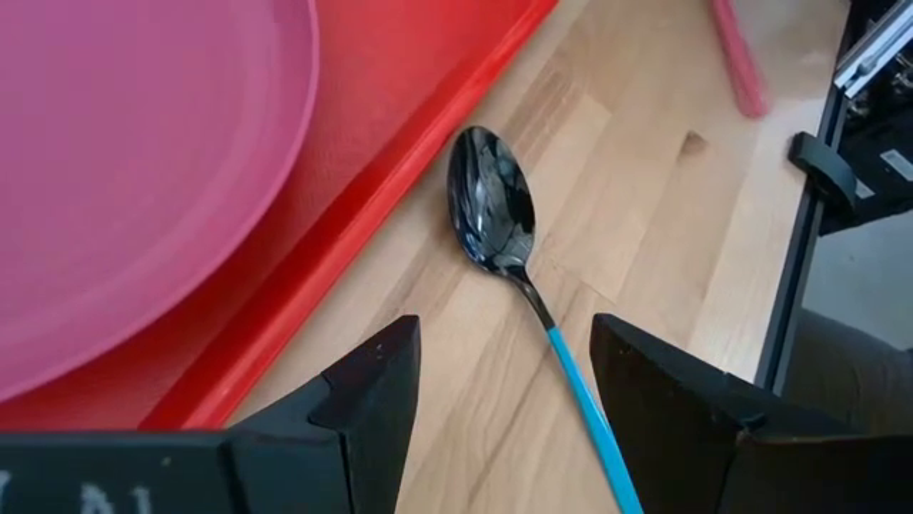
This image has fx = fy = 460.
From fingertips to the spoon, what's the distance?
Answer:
0.090 m from the fingertips.
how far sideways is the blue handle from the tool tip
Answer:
Just about 0.058 m to the right.
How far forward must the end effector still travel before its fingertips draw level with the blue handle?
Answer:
0.055 m or so.
